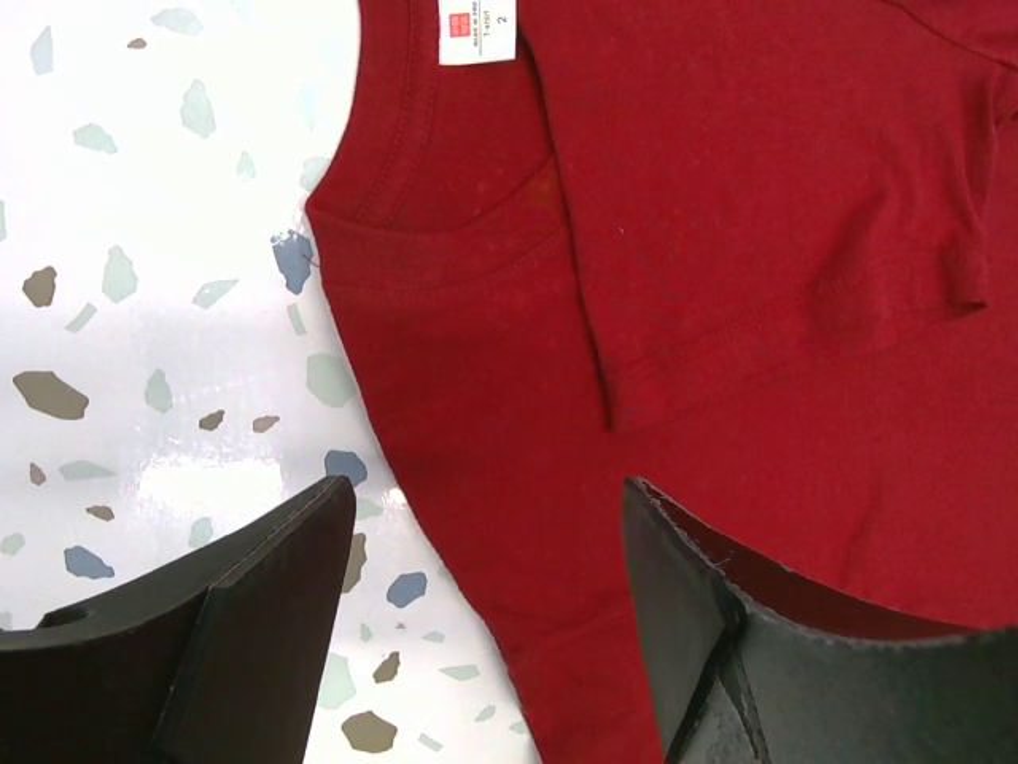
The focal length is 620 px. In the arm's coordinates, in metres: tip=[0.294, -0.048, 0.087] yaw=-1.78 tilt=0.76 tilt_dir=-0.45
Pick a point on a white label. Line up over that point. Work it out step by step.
White label: at (479, 27)
Where the gripper would land: (445, 433)
Error right in the picture ≈ 0.011 m
Error up in the picture ≈ 0.137 m
Picture right, in the arm's axes = (cos(yaw), sin(yaw)) = (cos(-1.78), sin(-1.78)) = (-0.208, -0.978)
Picture up, in the arm's axes = (-sin(yaw), cos(yaw)) = (0.978, -0.208)
Move = error right × picture right + error up × picture up = 0.011 × (-0.208, -0.978) + 0.137 × (0.978, -0.208) = (0.132, -0.039) m
Goal = tip + move = (0.294, -0.048) + (0.132, -0.039) = (0.426, -0.087) m
Distance to move = √(0.132² + (-0.039)²) = 0.138 m
Lined up before moving (within 0.02 m)? 0.138 ≥ 0.02, so no
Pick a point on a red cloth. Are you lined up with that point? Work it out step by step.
Red cloth: at (861, 468)
Where the gripper would land: (445, 433)
Error right in the picture ≈ 0.183 m
Error up in the picture ≈ -0.024 m
Picture right, in the arm's axes = (cos(yaw), sin(yaw)) = (cos(-1.78), sin(-1.78)) = (-0.208, -0.978)
Picture up, in the arm's axes = (-sin(yaw), cos(yaw)) = (0.978, -0.208)
Move = error right × picture right + error up × picture up = 0.183 × (-0.208, -0.978) + (-0.024) × (0.978, -0.208) = (-0.062, -0.174) m
Goal = tip + move = (0.294, -0.048) + (-0.062, -0.174) = (0.232, -0.222) m
Distance to move = √((-0.062)² + (-0.174)²) = 0.185 m
Lined up (within 0.02 m)? 0.185 ≥ 0.02, so no
